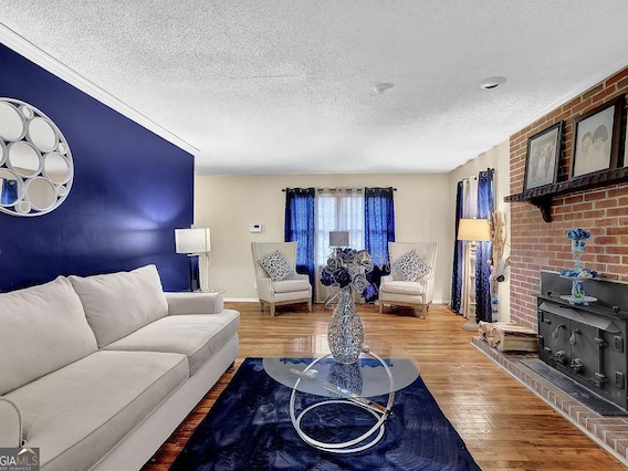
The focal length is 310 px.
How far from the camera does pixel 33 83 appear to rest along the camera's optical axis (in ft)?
6.83

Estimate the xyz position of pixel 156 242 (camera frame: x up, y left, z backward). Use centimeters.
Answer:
(-8, 169, -344)

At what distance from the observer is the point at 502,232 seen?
3680 millimetres

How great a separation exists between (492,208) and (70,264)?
4310 mm

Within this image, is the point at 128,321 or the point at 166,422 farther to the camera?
the point at 128,321

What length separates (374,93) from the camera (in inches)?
99.2

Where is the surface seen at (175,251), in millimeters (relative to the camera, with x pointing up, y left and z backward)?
(-191, 1655, -3822)

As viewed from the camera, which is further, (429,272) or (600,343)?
(429,272)

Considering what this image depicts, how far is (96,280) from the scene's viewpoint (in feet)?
7.41

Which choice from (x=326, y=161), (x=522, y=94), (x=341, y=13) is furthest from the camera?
(x=326, y=161)

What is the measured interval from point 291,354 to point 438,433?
1.04m

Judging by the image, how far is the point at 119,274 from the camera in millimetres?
2499

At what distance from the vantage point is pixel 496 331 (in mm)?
3031

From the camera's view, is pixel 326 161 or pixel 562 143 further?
pixel 326 161

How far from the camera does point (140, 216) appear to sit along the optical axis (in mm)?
3165

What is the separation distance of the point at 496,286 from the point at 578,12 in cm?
286

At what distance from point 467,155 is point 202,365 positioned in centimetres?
415

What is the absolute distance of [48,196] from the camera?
2.13 m

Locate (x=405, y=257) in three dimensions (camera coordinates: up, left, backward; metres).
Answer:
(-0.36, -1.51, -5.16)

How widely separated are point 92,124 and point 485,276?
4.48 meters

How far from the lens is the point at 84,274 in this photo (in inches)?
95.9

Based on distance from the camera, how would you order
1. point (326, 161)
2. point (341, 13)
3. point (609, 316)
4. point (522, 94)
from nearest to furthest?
point (341, 13), point (609, 316), point (522, 94), point (326, 161)

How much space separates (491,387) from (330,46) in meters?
2.77
